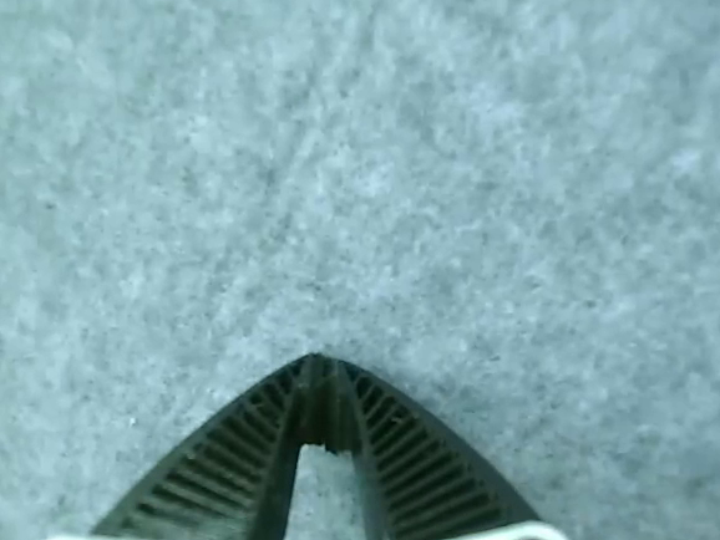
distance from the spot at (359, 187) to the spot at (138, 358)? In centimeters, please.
approx 6.5 cm

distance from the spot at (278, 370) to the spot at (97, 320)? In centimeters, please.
approx 4.9 cm

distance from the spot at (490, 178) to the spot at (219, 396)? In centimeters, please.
approx 7.5 cm

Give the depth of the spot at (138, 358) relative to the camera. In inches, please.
About 5.1 in from the camera.

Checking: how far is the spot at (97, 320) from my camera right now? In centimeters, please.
It's 13.1 cm away.

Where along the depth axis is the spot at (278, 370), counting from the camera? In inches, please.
It's about 4.4 in away.

